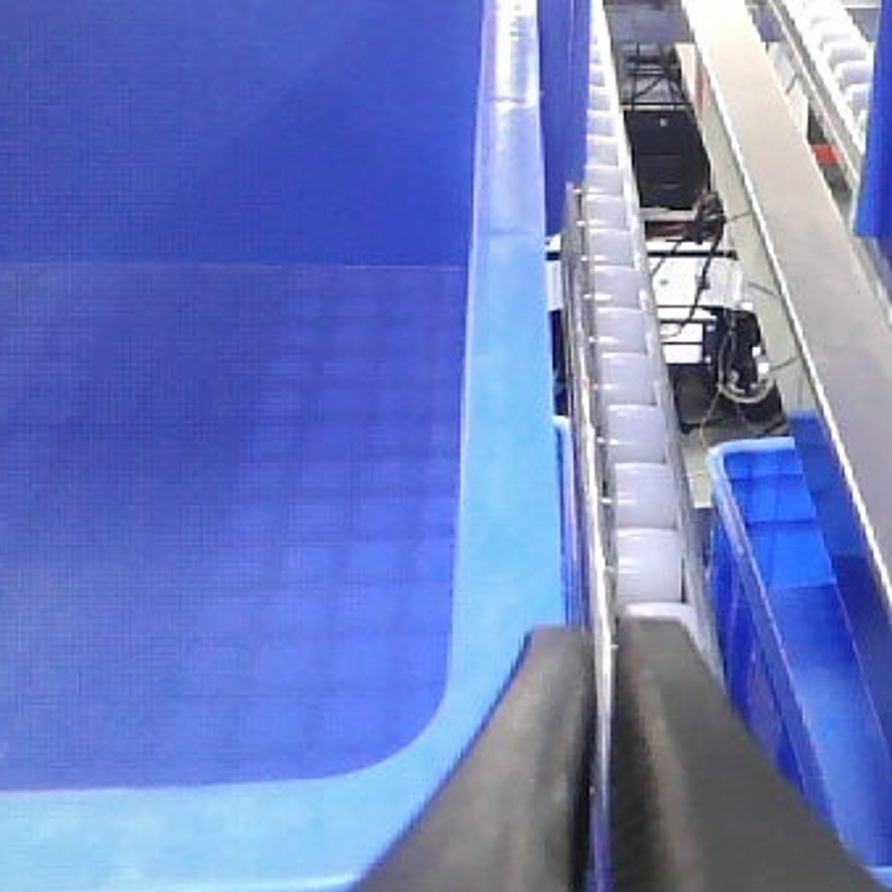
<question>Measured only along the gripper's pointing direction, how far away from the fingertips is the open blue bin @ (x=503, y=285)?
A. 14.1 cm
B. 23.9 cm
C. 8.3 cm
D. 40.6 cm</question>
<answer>A.</answer>
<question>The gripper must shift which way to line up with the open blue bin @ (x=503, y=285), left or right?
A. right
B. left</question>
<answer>B.</answer>
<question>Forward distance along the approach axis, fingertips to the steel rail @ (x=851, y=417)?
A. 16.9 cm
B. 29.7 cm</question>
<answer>B.</answer>
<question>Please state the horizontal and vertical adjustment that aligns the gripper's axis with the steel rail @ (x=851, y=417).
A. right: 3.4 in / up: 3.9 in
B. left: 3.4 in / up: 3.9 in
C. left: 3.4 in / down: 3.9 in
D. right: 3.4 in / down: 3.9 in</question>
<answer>D.</answer>
